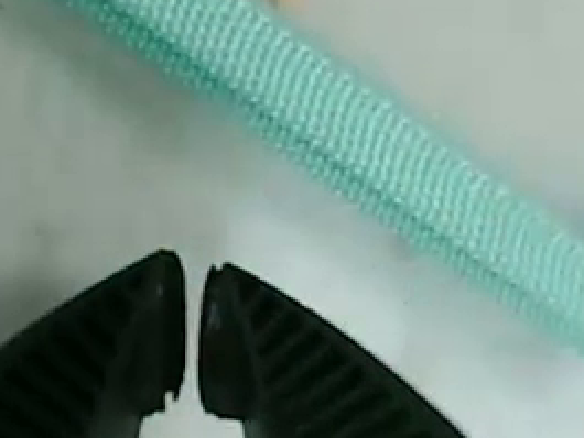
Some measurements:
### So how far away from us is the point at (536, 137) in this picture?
Its depth is about 0.169 m.

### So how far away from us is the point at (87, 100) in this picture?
Its depth is about 0.148 m.

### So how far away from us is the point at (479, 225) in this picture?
Its depth is about 0.150 m.

